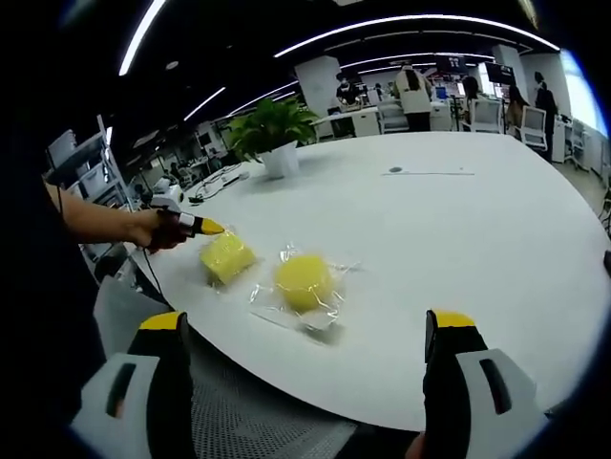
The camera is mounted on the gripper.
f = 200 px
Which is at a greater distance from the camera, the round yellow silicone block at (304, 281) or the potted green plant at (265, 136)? potted green plant
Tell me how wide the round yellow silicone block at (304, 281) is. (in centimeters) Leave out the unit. 7.0
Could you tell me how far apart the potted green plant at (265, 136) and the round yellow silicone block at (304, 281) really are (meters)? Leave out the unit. 0.619
